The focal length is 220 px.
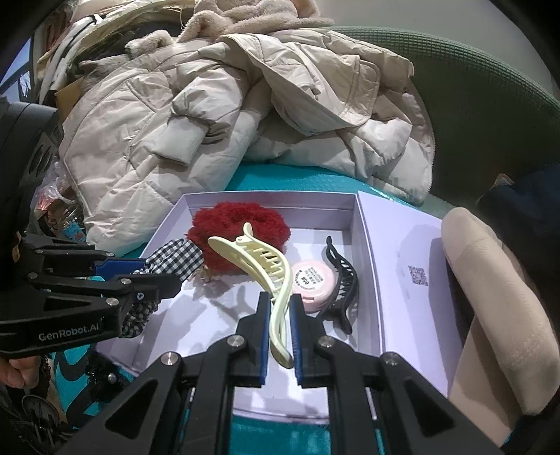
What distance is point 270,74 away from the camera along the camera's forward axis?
222mm

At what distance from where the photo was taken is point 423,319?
12.8 cm

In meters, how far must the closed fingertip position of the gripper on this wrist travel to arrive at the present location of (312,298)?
0.064

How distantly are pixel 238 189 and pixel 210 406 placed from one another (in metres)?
0.309

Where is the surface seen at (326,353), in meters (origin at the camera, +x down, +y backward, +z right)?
(0.042, -0.071, 0.018)

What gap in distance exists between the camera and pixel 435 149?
0.988 ft

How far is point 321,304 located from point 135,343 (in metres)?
0.197

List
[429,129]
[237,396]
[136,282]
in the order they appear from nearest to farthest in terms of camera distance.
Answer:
[136,282], [237,396], [429,129]

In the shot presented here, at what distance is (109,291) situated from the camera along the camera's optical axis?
84 mm

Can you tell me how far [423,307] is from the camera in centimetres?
13.5

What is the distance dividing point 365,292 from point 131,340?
0.765 feet

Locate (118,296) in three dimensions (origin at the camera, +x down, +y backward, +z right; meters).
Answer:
(0.030, -0.091, -0.087)

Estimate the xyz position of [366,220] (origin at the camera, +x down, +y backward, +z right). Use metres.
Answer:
(-0.021, -0.199, 0.086)

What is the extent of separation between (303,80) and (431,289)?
30.8 cm

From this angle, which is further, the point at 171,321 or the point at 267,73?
the point at 267,73

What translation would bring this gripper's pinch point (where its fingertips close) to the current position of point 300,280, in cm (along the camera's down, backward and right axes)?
(-0.1, -6.9, 1.9)

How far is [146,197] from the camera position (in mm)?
252

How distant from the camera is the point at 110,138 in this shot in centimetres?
26.2

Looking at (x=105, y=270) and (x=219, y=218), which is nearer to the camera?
(x=105, y=270)

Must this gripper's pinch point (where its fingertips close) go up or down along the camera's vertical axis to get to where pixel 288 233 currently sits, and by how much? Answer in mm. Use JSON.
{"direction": "up", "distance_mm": 45}

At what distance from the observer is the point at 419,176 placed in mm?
296

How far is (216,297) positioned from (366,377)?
184mm

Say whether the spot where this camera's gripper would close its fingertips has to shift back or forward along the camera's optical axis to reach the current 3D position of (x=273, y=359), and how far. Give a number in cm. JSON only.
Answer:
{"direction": "forward", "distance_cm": 3.9}

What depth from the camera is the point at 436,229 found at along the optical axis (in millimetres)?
212

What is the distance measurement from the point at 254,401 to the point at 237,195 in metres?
0.226

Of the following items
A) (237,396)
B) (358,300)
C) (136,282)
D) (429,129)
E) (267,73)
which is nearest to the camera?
(136,282)

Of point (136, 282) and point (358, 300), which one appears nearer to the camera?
point (136, 282)
